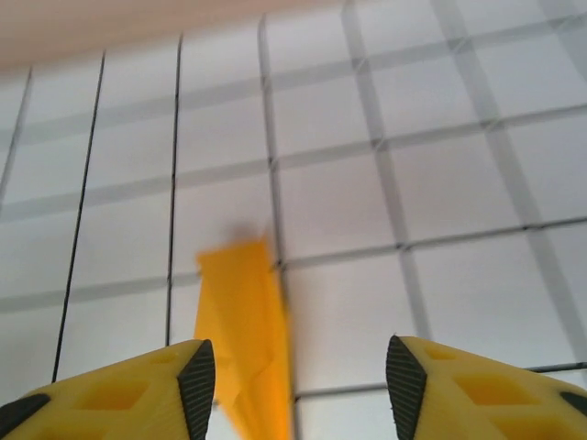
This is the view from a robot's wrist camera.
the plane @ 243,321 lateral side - Left
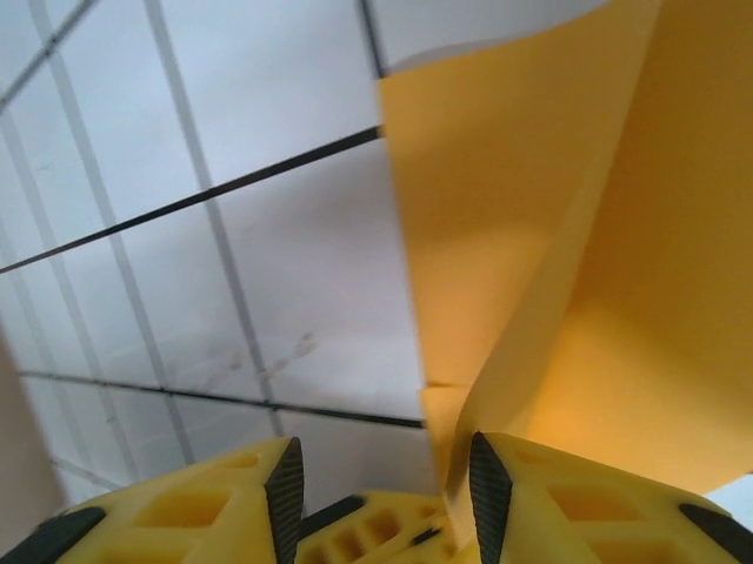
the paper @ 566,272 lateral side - Right
